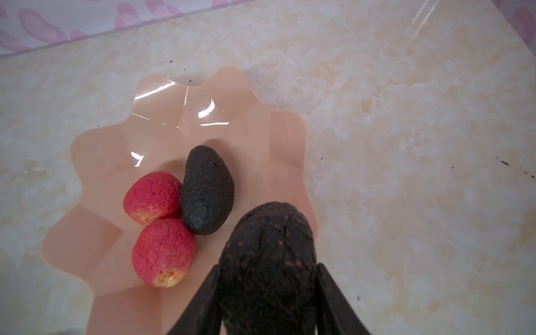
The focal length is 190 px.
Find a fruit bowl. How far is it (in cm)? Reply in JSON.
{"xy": [179, 116], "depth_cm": 23.2}
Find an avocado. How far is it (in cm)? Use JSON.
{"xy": [269, 232], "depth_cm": 7.8}
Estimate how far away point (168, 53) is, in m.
0.316
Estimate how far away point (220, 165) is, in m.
0.202
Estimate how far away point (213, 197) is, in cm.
17.9
